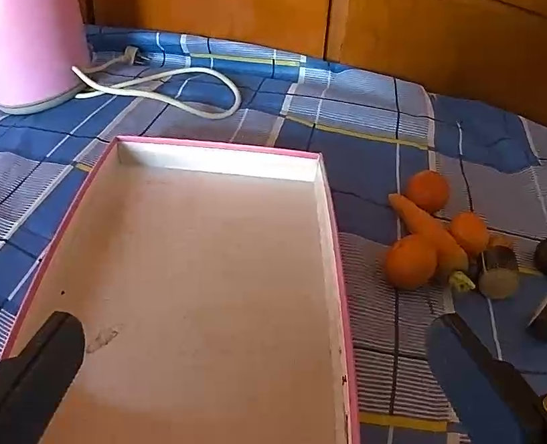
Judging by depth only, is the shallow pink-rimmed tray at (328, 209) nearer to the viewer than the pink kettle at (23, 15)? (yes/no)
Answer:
Yes
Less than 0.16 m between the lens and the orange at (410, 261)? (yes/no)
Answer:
No
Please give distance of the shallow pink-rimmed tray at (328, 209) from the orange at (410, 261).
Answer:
0.071 m
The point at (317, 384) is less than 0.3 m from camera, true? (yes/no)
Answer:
Yes
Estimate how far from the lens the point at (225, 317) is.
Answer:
0.257 m
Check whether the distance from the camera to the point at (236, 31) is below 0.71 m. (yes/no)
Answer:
Yes
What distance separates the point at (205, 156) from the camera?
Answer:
0.357 m
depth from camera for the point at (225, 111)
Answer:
0.451 m
